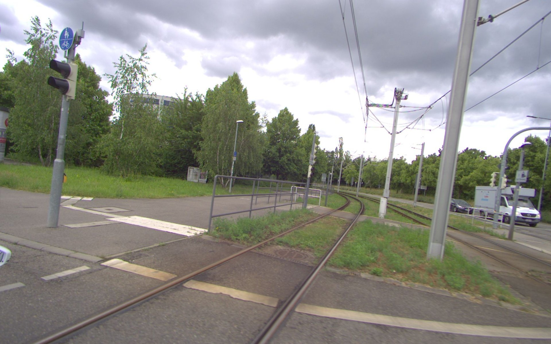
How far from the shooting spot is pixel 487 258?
8364mm

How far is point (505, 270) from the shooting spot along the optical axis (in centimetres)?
712

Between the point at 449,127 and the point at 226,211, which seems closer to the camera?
the point at 449,127

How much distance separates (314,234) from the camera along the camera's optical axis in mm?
8739

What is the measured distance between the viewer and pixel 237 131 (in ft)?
66.1

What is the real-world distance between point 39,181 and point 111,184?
2661mm

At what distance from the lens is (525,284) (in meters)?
5.98

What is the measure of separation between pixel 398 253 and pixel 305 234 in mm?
2555

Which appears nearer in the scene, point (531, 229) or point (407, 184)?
point (531, 229)

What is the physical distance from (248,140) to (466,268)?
17.2 m

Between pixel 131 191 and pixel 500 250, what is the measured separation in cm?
1482

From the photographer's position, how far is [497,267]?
24.0 ft

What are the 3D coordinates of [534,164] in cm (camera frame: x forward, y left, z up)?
(3571, -3250, 181)

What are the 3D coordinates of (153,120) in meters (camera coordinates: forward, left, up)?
(17.29, 7.51, 3.50)

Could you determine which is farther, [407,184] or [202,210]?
[407,184]

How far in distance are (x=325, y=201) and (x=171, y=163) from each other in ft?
53.0

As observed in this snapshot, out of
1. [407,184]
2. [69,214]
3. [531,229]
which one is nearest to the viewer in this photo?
[69,214]

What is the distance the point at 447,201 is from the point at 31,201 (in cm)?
1109

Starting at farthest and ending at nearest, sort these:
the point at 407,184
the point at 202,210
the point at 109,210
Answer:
the point at 407,184 → the point at 202,210 → the point at 109,210

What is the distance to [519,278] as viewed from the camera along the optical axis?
6329 millimetres

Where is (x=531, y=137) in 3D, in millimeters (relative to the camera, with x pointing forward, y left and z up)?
(36847, -33160, 5313)

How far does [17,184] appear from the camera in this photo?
34.0 feet

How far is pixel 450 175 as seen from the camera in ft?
21.0
